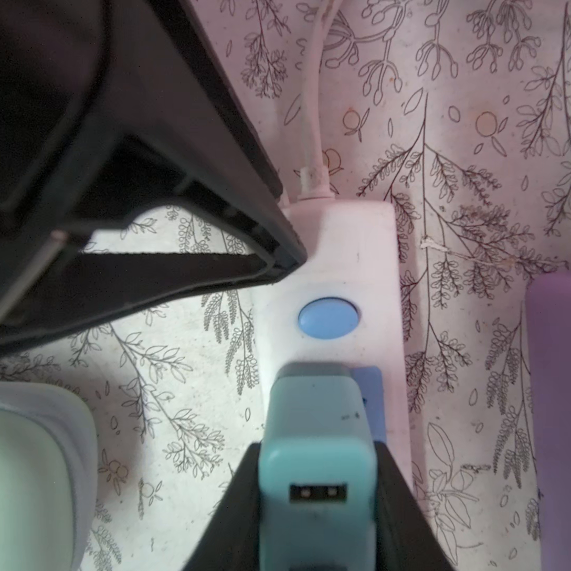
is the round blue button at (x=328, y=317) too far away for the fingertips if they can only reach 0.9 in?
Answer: yes
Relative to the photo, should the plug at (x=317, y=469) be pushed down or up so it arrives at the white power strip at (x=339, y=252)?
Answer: up
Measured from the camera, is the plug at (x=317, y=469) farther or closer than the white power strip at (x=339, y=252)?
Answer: closer
